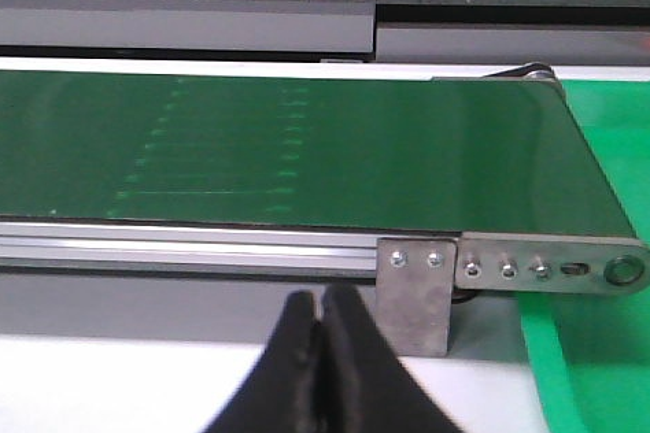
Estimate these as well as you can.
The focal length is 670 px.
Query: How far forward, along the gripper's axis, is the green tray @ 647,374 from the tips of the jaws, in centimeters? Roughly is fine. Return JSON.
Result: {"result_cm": 16}
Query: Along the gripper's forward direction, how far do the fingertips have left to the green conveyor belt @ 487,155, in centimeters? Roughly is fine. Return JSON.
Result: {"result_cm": 22}
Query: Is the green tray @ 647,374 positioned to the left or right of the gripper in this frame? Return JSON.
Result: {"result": "right"}
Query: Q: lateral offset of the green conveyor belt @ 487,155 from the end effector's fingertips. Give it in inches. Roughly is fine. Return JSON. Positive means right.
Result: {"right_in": 3}
